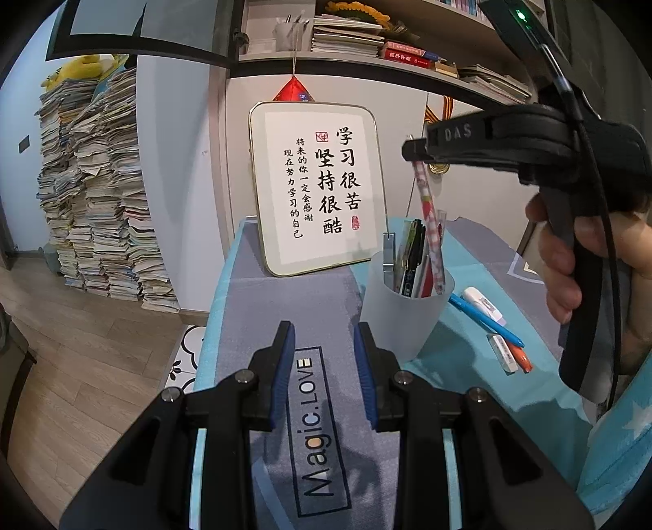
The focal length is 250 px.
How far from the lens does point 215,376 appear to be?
20.0 cm

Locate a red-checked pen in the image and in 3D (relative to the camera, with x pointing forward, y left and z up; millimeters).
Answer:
(428, 212), at (181, -79, 42)

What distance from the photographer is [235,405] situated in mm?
62

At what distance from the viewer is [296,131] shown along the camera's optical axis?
0.300 meters

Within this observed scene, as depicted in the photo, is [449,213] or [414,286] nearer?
[414,286]

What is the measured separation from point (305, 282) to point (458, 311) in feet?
0.688

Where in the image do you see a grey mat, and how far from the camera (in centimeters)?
(322, 427), 17.4 centimeters

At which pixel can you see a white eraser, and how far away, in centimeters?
(483, 301), 29.2 centimeters

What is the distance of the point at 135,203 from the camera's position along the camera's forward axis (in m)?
0.659

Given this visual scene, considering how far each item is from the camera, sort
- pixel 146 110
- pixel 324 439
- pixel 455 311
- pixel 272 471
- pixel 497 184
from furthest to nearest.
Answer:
pixel 497 184 > pixel 146 110 > pixel 455 311 > pixel 324 439 > pixel 272 471

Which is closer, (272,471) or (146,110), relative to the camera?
(272,471)

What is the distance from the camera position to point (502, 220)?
0.727m

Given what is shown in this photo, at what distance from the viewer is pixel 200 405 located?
0.208ft

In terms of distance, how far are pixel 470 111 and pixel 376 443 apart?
77.6 cm

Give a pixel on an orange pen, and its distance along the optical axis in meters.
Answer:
(520, 358), 0.220 meters

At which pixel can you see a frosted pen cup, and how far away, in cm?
(401, 316), 18.8 cm

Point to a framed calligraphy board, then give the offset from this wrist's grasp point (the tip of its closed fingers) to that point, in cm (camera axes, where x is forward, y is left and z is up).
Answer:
[320,187], offset (19.7, 0.9, 14.1)

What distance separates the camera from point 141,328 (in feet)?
2.605

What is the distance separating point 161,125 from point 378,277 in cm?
64.0

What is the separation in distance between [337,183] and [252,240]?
0.168 m

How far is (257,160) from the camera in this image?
28.8 centimetres

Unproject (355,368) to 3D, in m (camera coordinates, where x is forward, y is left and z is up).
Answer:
(0.227, -0.027, -0.099)

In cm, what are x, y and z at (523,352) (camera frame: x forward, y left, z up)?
(22.3, -24.2, -10.6)
